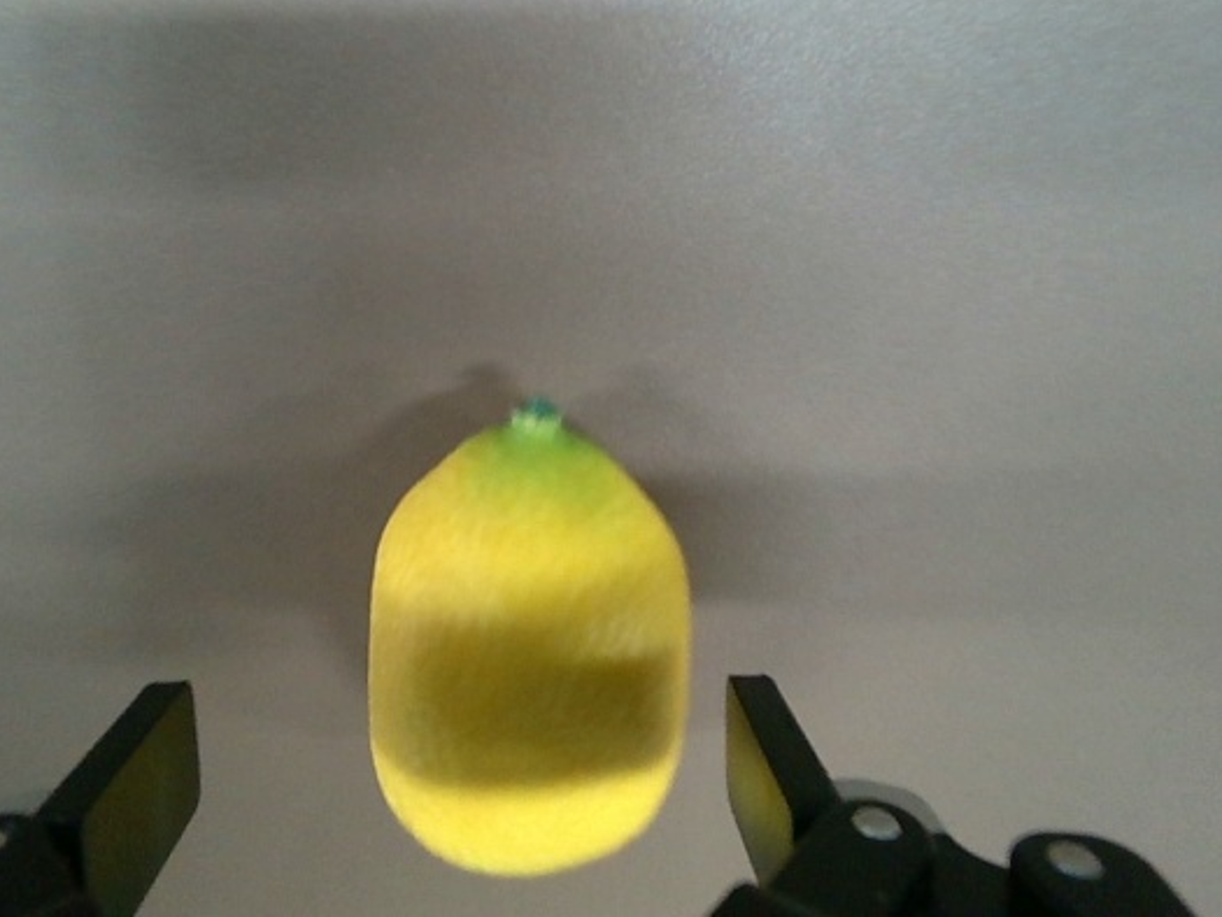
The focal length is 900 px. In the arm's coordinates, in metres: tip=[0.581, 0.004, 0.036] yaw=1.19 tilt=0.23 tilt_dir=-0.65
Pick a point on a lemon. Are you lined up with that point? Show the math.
Lemon: pixel (529, 662)
Where the gripper would land: (463, 689)
Gap right in the image ≈ 0.013 m
Gap up in the image ≈ 0.019 m
Image right, in the arm's axes = (cos(yaw), sin(yaw)) = (cos(1.19), sin(1.19)) = (0.372, 0.928)
Image up, in the arm's axes = (-sin(yaw), cos(yaw)) = (-0.928, 0.372)
Move = gap right × image right + gap up × image up = 0.013 × (0.372, 0.928) + 0.019 × (-0.928, 0.372) = (-0.013, 0.019) m
Goal = tip + move = (0.581, 0.004) + (-0.013, 0.019) = (0.568, 0.023) m
Length of the move = √((-0.013)² + 0.019²) = 0.023 m
Lined up (within 0.02 m)? 0.023 ≥ 0.02, so no
